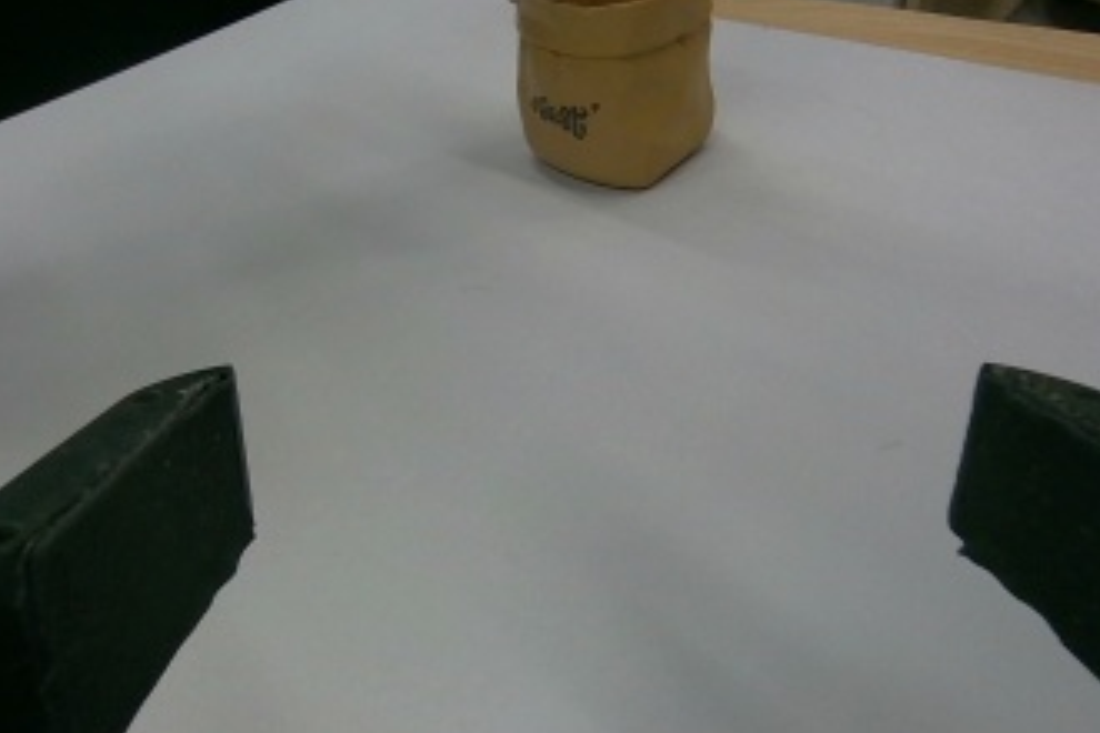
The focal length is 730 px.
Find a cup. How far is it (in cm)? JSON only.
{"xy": [615, 58], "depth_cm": 26.4}
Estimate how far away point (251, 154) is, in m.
0.400
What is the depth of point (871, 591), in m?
0.164
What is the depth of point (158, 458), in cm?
7.2
